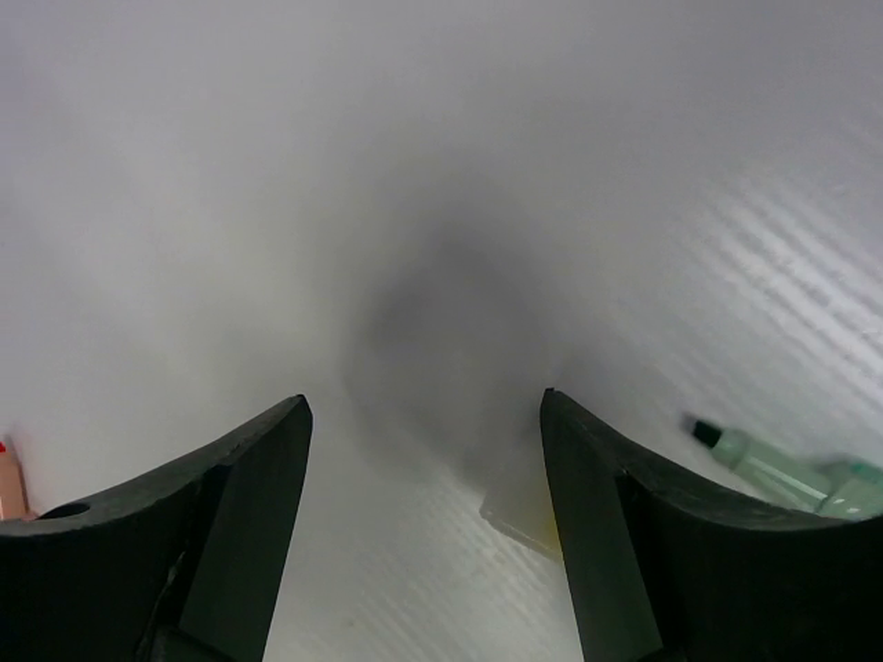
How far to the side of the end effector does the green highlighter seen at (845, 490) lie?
For the green highlighter seen at (845, 490): 9.6 centimeters to the right.
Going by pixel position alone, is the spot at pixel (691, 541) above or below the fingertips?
The spot at pixel (691, 541) appears below the fingertips in the 2D image.
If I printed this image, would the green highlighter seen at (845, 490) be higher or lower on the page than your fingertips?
The green highlighter seen at (845, 490) is lower in the image.
